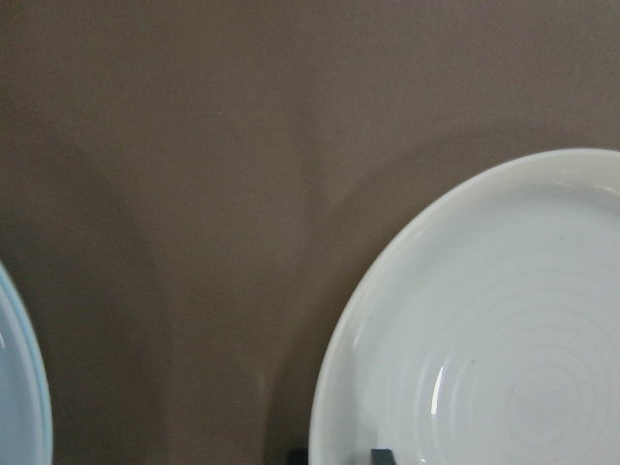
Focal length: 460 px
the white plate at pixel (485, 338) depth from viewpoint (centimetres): 15.5
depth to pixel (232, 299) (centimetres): 14.5
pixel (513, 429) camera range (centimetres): 15.9
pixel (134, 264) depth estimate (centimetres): 13.8
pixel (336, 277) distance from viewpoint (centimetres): 15.2
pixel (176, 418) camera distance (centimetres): 14.4
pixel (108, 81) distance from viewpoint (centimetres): 13.3
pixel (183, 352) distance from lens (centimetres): 14.3
